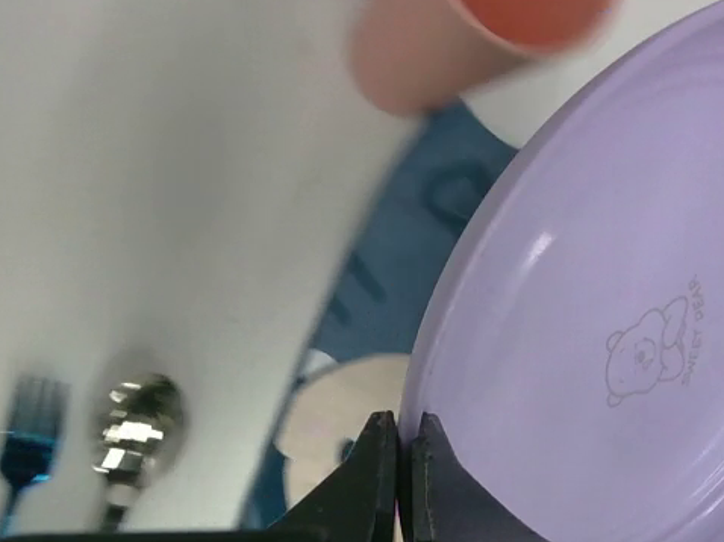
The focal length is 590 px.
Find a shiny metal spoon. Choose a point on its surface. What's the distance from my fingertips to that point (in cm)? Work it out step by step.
Where the fingertips would meet: pixel (405, 430), depth ≈ 14.9 cm
Shiny metal spoon: pixel (140, 420), depth ≈ 27.2 cm
Ahead = object depth − fingertip depth = 27.2 − 14.9 = 12.3 cm
Right of the fingertips ≈ -12.2 cm
Down from the fingertips ≈ 1.1 cm
Distance = √(ahead² + right² + down²) = √(12.3² + (-12.2)² + 1.1²) = 17.4 cm
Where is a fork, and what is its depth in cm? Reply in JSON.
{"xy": [32, 436], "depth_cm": 27.2}
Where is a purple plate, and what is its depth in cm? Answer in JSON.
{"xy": [644, 361], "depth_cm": 18.6}
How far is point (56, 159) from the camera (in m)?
0.268
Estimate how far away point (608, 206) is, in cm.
15.0
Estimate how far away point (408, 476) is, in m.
0.109
